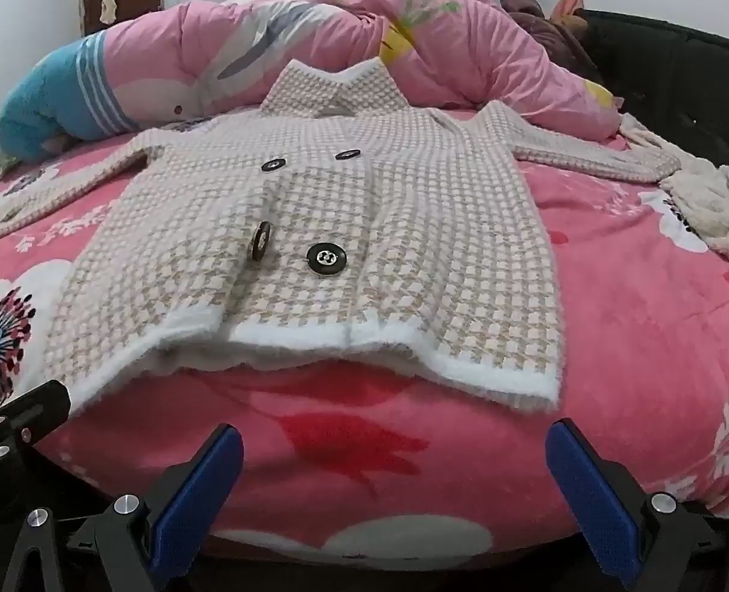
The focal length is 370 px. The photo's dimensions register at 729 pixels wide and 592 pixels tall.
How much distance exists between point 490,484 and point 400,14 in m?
0.771

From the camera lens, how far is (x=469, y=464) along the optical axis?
182 mm

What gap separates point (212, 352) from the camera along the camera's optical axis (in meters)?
0.198

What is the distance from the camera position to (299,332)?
19.7 cm

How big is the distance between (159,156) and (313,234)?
31.9cm

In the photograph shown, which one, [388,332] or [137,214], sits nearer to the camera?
[388,332]

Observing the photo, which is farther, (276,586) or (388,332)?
(276,586)

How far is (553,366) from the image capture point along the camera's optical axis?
0.598ft

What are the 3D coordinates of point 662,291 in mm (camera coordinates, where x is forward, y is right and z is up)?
(261, 271, 10)

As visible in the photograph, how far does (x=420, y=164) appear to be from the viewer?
38.8cm

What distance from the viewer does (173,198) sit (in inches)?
13.17

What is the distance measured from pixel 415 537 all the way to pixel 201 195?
32.2cm

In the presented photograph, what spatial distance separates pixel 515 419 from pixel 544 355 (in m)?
0.040

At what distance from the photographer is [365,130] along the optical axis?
50.7 cm

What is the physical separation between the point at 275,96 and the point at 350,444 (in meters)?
0.597

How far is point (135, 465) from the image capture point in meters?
0.193

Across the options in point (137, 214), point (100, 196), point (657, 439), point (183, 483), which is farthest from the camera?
point (100, 196)

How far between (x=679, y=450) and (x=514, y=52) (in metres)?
0.738

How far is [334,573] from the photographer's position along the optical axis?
501 mm

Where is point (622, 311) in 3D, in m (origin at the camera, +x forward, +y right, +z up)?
(0.240, 0.200, -0.009)

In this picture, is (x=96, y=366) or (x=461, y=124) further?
(x=461, y=124)

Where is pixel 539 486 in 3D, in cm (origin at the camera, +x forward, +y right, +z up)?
(17.6, 10.0, -10.9)

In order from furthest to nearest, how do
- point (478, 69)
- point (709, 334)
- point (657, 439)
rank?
1. point (478, 69)
2. point (709, 334)
3. point (657, 439)
